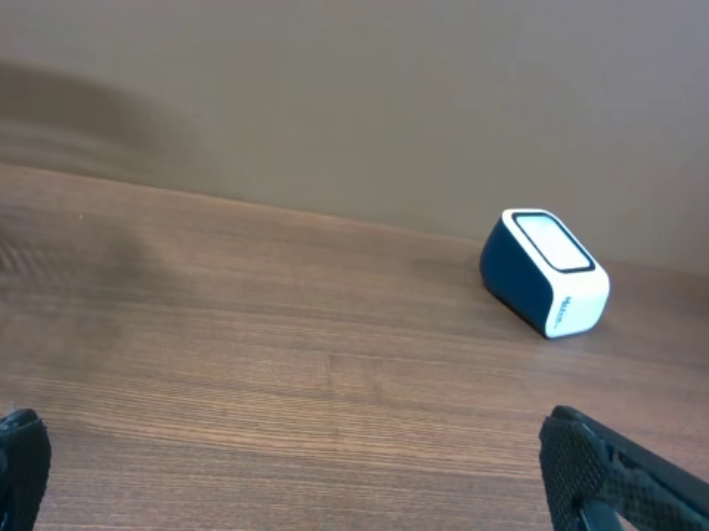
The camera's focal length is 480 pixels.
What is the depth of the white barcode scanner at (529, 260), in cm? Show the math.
Real size: about 13.4 cm
Opposite edges: (492, 230), (599, 316)
Apparent size = sqrt((599 - 492)^2 + (316 - 230)^2) = 137 px
Distance from the camera = focal length * real size / apparent size = 480 * 13.4 / 137 = 46.9 cm
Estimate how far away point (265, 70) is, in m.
0.542
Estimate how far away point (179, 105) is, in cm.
55.9
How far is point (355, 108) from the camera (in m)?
0.566
